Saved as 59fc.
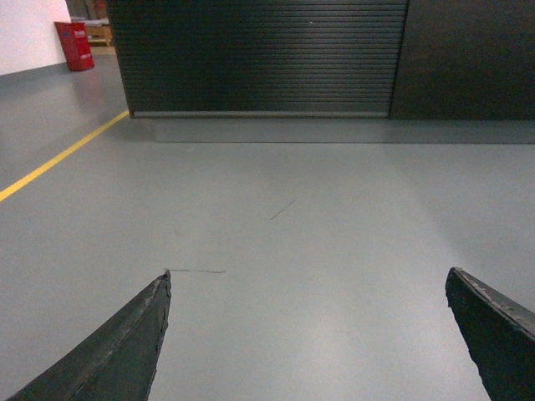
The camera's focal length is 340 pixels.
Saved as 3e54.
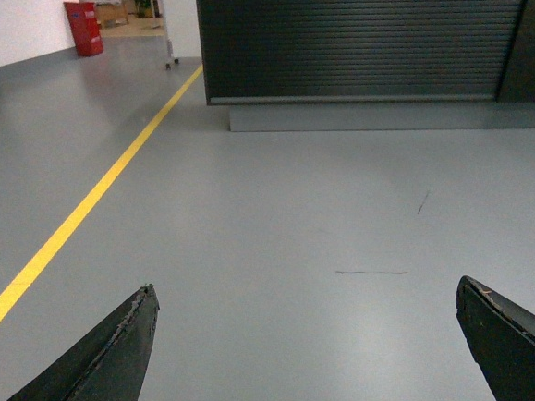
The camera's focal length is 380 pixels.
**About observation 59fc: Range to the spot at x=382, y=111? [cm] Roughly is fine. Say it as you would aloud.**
One hundred seventy centimetres.

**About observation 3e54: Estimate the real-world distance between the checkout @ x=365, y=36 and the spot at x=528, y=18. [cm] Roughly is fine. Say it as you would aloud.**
Sixty-eight centimetres.

